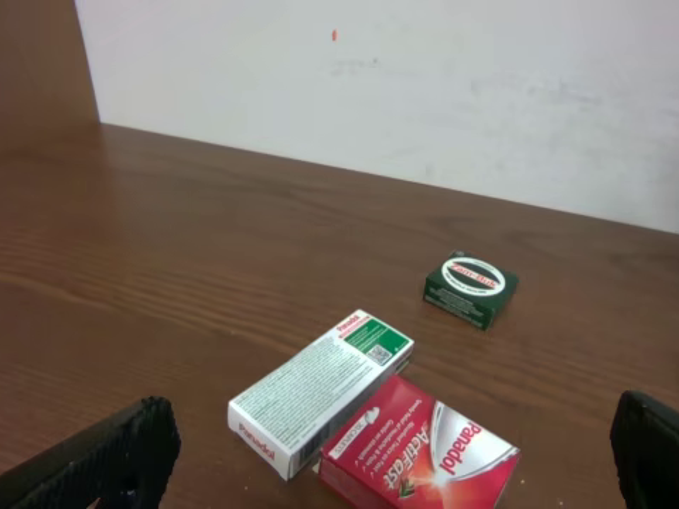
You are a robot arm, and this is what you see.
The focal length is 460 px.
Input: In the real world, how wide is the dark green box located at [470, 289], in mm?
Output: Around 65 millimetres, I'd say.
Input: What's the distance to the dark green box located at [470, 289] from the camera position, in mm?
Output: 383 millimetres or so.
